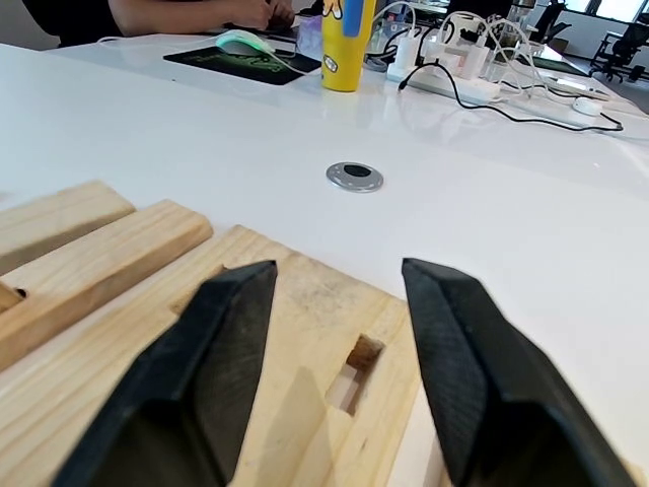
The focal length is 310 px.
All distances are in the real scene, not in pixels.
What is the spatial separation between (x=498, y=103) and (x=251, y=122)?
49.7 cm

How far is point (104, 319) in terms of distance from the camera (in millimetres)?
138

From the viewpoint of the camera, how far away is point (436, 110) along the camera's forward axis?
1.741 ft

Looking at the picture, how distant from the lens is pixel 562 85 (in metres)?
0.79

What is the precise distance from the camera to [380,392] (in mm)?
128

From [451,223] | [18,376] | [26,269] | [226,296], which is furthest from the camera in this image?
[451,223]

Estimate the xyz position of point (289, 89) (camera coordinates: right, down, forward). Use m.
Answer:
(-0.066, -0.280, 0.515)

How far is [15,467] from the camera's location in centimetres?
9.5

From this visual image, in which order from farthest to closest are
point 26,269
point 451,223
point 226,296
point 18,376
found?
point 451,223
point 26,269
point 18,376
point 226,296

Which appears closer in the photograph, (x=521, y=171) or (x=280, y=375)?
(x=280, y=375)

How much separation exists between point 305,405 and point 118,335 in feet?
0.28

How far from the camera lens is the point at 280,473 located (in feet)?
0.34

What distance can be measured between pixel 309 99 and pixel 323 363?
464 millimetres

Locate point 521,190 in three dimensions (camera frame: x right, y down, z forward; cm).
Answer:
(21.2, -7.4, 33.9)

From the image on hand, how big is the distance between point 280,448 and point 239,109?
1.403ft

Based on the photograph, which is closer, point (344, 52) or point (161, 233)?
point (161, 233)

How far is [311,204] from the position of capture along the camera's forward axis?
27.2cm

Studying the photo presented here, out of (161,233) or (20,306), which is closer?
(20,306)

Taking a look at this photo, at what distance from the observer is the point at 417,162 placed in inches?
14.25

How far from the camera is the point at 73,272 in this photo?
0.525ft

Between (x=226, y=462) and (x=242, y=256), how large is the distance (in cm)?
12.3

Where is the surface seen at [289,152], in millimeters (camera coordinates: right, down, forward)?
(-44, -116, 341)

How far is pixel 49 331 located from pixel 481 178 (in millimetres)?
390
